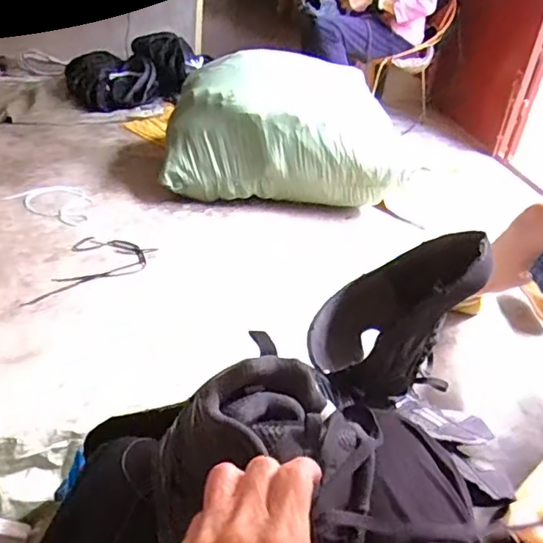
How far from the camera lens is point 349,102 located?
67.70 inches

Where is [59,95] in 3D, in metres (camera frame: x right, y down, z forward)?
(-0.936, -0.775, 2.457)

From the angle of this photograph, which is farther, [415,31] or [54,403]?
[415,31]

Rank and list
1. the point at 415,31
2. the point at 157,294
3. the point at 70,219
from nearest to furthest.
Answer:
the point at 157,294
the point at 70,219
the point at 415,31

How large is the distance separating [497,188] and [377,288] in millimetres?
1503

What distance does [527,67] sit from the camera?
2.182 meters

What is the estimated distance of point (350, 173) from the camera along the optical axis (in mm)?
1674

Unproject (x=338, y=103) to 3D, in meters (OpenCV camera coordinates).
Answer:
(0.205, -0.511, 1.698)

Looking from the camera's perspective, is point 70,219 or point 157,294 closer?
point 157,294

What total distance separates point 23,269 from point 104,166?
0.612 m

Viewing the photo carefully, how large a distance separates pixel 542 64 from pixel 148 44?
1.628m

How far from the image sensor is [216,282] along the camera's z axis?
4.528 ft

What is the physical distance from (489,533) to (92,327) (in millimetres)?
893

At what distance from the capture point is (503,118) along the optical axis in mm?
2402

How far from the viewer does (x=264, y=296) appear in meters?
1.354

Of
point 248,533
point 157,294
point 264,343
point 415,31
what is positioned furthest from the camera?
point 415,31

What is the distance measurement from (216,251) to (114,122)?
1.095 m

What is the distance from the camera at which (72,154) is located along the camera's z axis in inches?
82.35

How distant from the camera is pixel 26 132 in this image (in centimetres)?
214.7

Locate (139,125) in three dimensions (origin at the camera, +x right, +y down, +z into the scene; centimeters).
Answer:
(-54.2, -59.9, 228.1)

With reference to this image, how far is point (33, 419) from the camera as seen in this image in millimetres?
1063

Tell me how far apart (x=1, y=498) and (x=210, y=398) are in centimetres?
61.4

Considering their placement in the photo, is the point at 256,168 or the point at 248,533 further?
the point at 256,168
